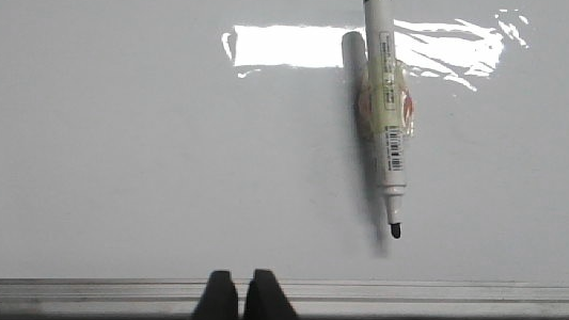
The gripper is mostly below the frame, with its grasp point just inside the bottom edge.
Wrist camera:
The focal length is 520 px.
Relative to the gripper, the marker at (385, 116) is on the right.
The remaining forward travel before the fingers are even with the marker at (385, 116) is 170mm.
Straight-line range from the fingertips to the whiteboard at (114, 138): 188mm.
